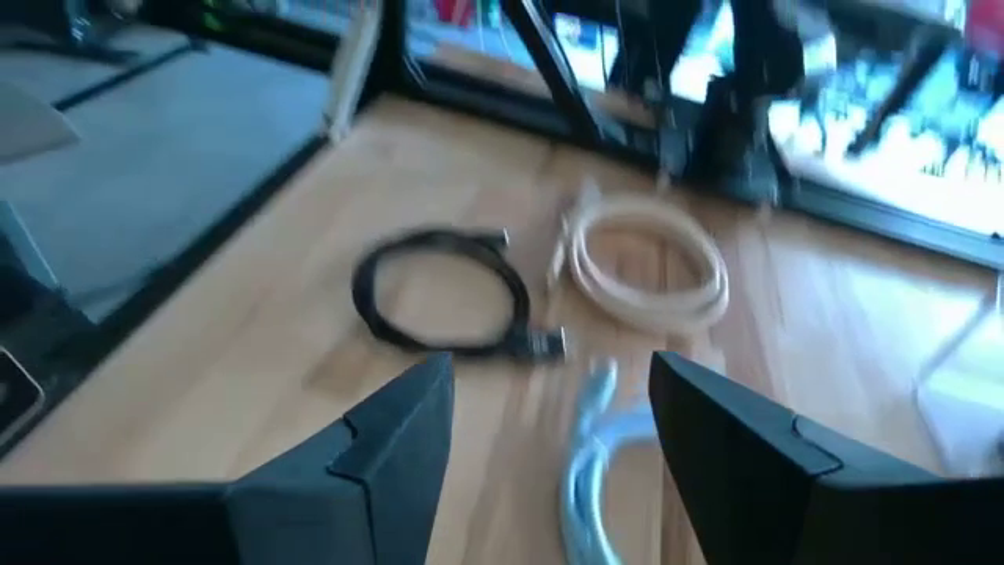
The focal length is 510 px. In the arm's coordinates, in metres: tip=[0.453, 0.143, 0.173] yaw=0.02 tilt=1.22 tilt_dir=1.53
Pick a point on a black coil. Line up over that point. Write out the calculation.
Black coil: at (447, 298)
Going straight down, the gripper lands: below the image
Offset right in the image ≈ -0.030 m
Offset up in the image ≈ 0.191 m
Image right, in the arm's axes = (cos(yaw), sin(yaw)) = (cos(0.02), sin(0.02)) = (1.000, 0.020)
Image up, in the arm's axes = (-sin(yaw), cos(yaw)) = (-0.020, 1.000)
Move = offset right · image right + offset up · image up = -0.030 · (1.000, 0.020) + 0.191 · (-0.020, 1.000) = (-0.034, 0.190) m
New position = tip + move = (0.453, 0.143) + (-0.034, 0.190) = (0.419, 0.333) m
Distance to move = √((-0.034)² + 0.190²) = 0.193 m
Already lined up (within 0.02 m)? 0.193 ≥ 0.02, so no
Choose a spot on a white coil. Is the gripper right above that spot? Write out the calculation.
White coil: at (643, 258)
Going straight down, the gripper lands: below the image
Offset right in the image ≈ 0.128 m
Offset up in the image ≈ 0.270 m
Image right, in the arm's axes = (cos(yaw), sin(yaw)) = (cos(0.02), sin(0.02)) = (1.000, 0.020)
Image up, in the arm's axes = (-sin(yaw), cos(yaw)) = (-0.020, 1.000)
Move = offset right · image right + offset up · image up = 0.128 · (1.000, 0.020) + 0.270 · (-0.020, 1.000) = (0.123, 0.273) m
New position = tip + move = (0.453, 0.143) + (0.123, 0.273) = (0.576, 0.416) m
Distance to move = √(0.123² + 0.273²) = 0.299 m
Lined up (within 0.02 m)? 0.299 ≥ 0.02, so no
